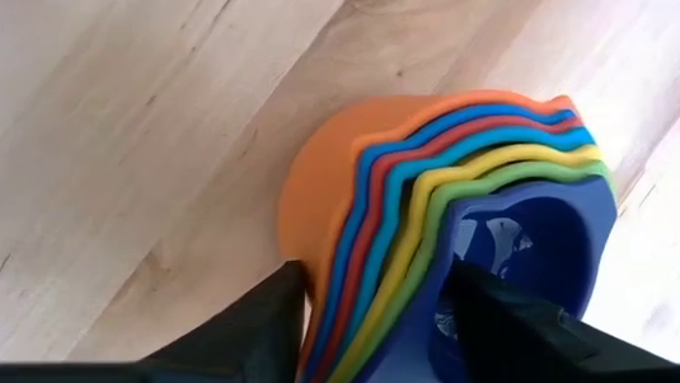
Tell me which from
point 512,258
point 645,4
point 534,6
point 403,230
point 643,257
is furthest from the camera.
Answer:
point 643,257

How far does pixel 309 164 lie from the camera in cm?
12.2

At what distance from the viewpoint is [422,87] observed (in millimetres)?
146

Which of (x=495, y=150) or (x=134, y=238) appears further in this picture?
(x=134, y=238)

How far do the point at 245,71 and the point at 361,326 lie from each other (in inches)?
3.14

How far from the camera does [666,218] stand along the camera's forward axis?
0.241 metres

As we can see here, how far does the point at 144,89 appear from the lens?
111 mm

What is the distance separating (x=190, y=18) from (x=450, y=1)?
0.085 m

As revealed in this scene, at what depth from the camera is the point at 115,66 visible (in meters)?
0.106

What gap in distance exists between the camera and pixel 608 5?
17.3 centimetres

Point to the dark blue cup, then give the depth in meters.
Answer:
(537, 248), 0.101 meters

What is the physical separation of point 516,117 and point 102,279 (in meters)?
0.119

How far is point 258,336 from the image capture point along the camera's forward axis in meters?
0.065

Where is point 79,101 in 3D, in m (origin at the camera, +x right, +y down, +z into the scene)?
(-0.066, -0.023, 0.105)

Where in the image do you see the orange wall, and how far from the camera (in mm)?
[308,228], 105 mm

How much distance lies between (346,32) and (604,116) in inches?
5.39

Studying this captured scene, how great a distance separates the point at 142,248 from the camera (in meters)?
0.121

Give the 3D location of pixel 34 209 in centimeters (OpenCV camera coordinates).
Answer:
(-7.9, 0.5, 10.7)
